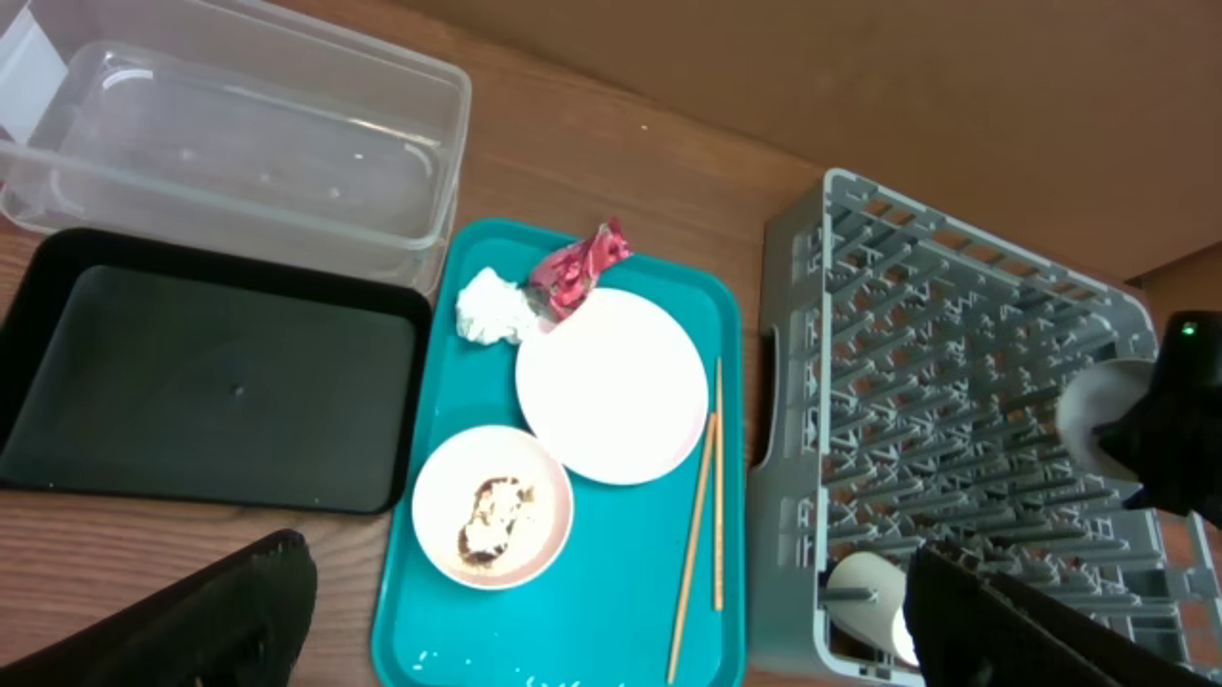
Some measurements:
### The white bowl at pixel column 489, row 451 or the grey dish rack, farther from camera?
Between the grey dish rack and the white bowl at pixel column 489, row 451, the one that lies farther from the camera is the grey dish rack.

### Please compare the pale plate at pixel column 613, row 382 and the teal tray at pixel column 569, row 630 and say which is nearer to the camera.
The pale plate at pixel column 613, row 382 and the teal tray at pixel column 569, row 630 differ in depth, and the closer of them is the teal tray.

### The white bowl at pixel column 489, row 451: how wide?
The width of the white bowl at pixel column 489, row 451 is 12.1 cm.

